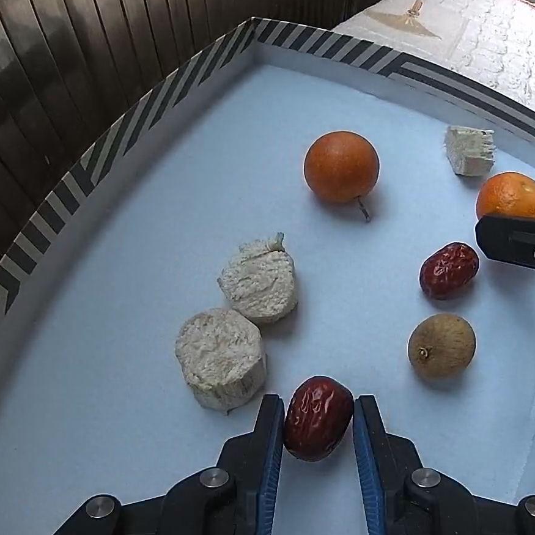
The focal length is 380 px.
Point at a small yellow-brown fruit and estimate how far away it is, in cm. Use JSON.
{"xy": [441, 342], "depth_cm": 12.6}
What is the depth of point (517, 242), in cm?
12.0
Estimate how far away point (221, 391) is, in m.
0.12
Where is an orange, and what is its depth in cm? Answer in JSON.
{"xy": [505, 194], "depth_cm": 13.3}
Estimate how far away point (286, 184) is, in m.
0.17
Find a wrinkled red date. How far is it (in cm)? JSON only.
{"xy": [319, 414], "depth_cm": 11.5}
